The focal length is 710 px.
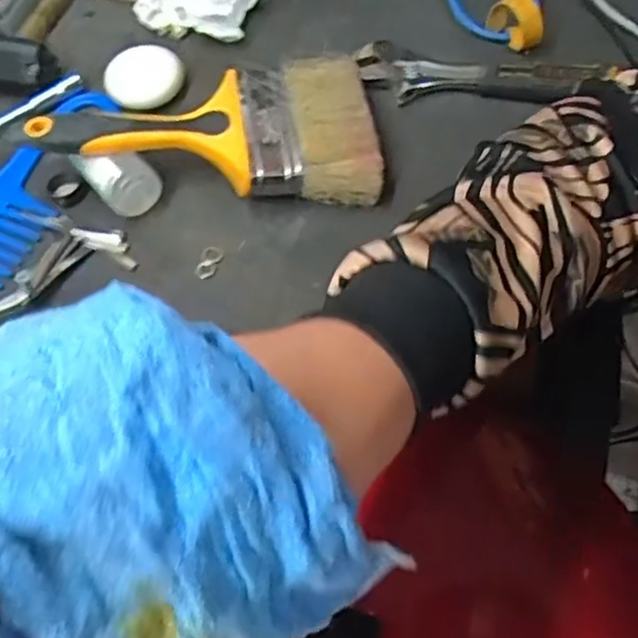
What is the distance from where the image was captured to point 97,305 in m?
0.17

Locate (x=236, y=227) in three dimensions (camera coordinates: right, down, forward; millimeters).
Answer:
(-55, -61, 462)

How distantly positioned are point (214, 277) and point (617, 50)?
1.105 ft

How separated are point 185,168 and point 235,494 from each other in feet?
1.18

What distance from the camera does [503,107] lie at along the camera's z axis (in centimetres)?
49.4

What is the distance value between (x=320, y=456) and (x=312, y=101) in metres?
0.34

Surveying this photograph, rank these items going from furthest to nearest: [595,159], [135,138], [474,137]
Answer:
[474,137] → [135,138] → [595,159]

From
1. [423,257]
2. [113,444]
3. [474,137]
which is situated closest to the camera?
[113,444]

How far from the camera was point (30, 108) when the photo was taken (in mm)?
502

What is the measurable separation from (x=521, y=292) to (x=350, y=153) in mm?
209

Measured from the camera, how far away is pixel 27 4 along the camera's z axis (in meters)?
0.55

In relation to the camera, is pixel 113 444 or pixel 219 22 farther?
pixel 219 22

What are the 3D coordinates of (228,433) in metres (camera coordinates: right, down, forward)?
(-0.021, 0.026, 0.161)

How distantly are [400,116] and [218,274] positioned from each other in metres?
0.18

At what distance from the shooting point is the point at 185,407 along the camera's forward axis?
0.520 feet

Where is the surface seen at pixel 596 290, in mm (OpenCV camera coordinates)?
(128, -14, 330)

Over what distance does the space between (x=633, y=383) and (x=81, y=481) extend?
0.76 m

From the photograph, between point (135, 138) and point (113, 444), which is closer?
point (113, 444)

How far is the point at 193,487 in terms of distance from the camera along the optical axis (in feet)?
0.53

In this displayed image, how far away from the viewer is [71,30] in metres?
0.58

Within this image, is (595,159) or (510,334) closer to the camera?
(510,334)

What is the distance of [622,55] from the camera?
51.4 cm

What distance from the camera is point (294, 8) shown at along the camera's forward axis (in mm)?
554
